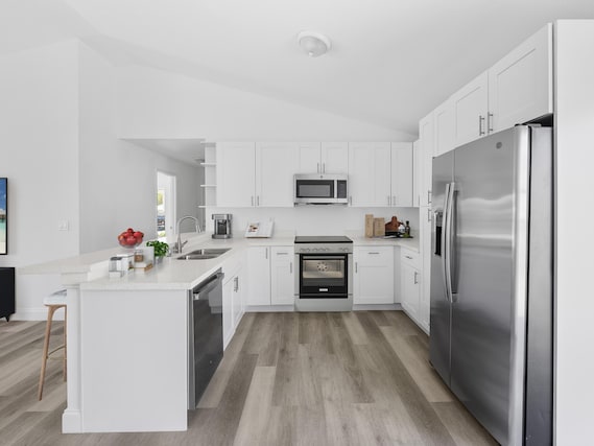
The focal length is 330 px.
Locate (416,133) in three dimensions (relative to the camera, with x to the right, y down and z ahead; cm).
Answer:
(166, -125, 451)

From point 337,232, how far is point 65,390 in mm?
3450

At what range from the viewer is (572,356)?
1534 mm

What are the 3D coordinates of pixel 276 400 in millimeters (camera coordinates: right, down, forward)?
(-137, 1196, 2218)

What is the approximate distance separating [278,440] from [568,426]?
1470mm

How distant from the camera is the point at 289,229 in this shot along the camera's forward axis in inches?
188

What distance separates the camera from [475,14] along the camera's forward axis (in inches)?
77.1

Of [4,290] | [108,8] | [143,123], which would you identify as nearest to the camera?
[108,8]

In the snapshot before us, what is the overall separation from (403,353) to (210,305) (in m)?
1.75

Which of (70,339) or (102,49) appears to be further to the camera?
(102,49)

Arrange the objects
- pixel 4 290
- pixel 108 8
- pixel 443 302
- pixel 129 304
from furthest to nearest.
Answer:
pixel 4 290 → pixel 108 8 → pixel 443 302 → pixel 129 304

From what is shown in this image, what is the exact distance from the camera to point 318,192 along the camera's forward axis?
4.35 m

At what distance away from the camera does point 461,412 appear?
6.72ft

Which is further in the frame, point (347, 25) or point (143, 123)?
point (143, 123)

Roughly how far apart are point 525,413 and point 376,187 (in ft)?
10.4

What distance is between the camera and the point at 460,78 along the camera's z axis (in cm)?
275

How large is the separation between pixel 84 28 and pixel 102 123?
3.58ft

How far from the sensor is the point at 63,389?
242cm

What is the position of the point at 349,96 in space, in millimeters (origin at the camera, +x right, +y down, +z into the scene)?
(610, -1464, 3782)

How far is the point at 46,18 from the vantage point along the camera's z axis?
336 cm

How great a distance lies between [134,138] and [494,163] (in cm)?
443

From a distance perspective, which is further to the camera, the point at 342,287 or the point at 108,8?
the point at 342,287

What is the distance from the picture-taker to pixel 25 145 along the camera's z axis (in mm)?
3871
